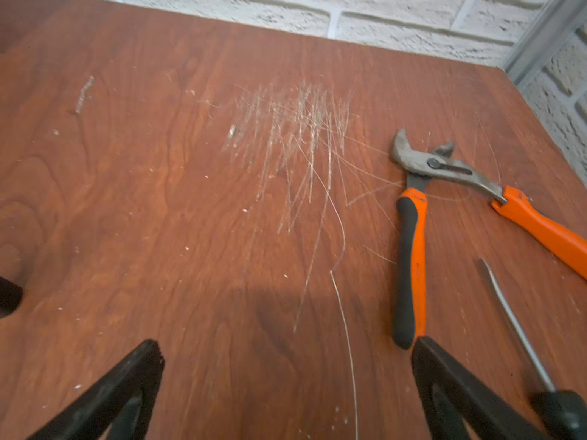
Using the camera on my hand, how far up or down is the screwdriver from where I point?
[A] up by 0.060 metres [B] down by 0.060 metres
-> B
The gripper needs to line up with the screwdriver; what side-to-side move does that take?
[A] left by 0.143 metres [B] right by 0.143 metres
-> B
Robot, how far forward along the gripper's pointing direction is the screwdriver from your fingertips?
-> 0.015 metres.
